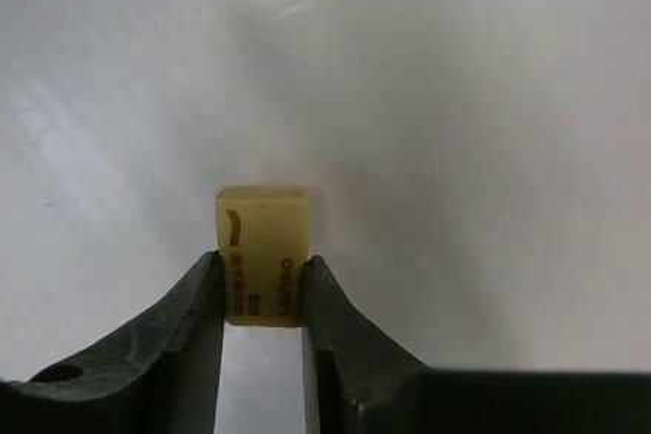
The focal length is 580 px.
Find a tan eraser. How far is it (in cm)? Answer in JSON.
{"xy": [261, 219], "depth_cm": 13.4}
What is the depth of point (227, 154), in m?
0.154
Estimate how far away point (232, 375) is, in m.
0.174
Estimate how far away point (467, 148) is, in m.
0.151
